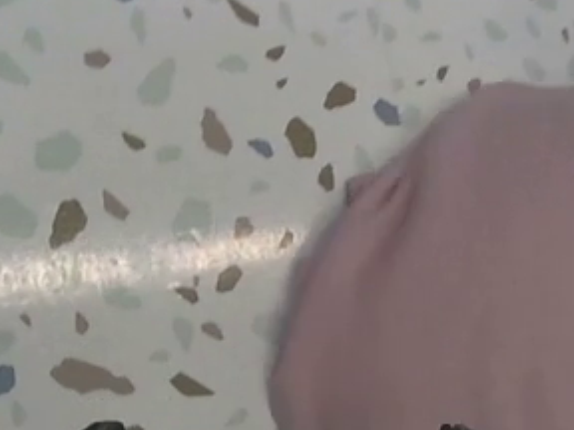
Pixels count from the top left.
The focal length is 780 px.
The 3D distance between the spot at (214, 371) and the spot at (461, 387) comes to 123 mm.
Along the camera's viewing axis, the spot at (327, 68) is 369 mm out.
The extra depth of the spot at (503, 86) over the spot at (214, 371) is 96 mm.
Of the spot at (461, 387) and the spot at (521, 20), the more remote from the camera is the spot at (521, 20).
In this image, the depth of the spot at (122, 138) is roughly 320 mm.
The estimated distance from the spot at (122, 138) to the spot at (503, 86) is 203 mm.
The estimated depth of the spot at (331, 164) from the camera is 359 mm.
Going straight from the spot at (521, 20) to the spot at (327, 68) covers 129 mm.
